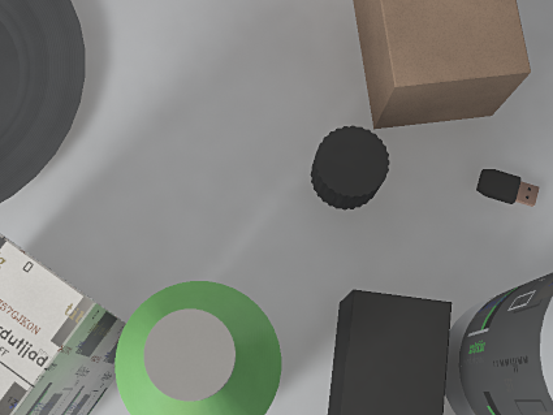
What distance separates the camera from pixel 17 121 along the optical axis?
476mm

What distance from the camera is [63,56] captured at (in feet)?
1.580

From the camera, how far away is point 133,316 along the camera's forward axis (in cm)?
31.7

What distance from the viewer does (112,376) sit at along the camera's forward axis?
43.7 cm

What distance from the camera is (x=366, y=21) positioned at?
48.1cm

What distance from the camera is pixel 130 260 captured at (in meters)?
0.467

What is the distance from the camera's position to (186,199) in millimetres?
478

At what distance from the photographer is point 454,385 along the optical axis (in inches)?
17.08
